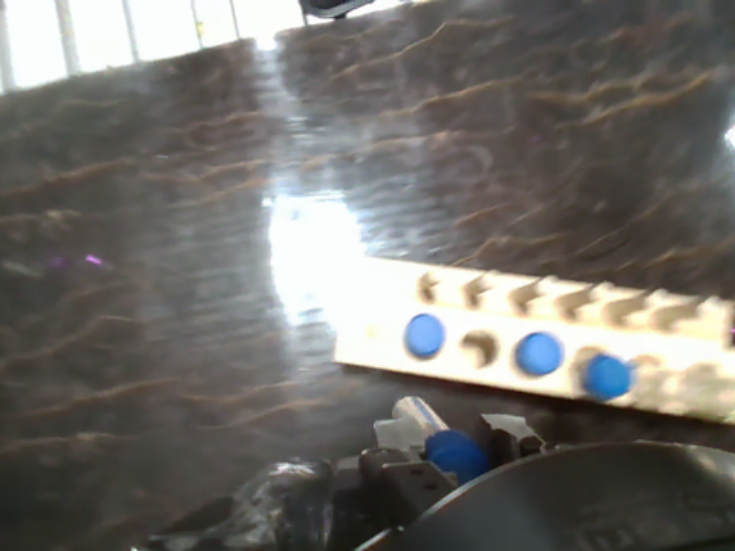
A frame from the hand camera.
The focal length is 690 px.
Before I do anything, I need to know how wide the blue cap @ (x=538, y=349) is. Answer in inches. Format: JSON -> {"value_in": 0.8}
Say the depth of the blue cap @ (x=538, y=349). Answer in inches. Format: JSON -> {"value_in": 13.1}
